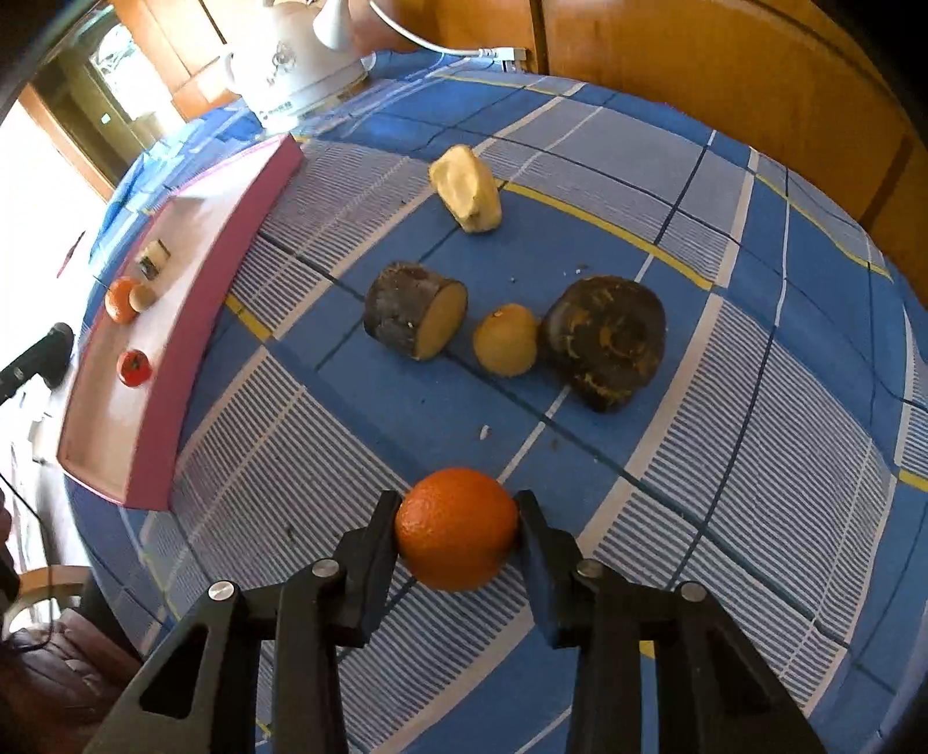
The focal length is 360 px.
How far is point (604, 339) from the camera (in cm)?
11.3
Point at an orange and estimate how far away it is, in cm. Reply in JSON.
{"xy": [457, 529], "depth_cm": 9.1}
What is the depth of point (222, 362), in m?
0.169
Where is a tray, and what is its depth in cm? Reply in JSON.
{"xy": [192, 325], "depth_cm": 15.8}
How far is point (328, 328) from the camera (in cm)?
16.4
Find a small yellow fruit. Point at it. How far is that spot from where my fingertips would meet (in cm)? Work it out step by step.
Where the fingertips would meet: at (459, 503), depth ≈ 12.9 cm
Small yellow fruit: at (506, 340), depth ≈ 12.5 cm
Forward = object depth - fingertip depth = 12.5 - 12.9 = -0.4 cm
Right of the fingertips ≈ 1.7 cm
Down from the fingertips ≈ -6.0 cm
Distance = sqrt(forward^2 + right^2 + down^2) = sqrt((-0.4)^2 + 1.7^2 + (-6.0)^2) = 6.2 cm
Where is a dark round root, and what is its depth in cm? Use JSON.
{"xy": [606, 343], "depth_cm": 11.3}
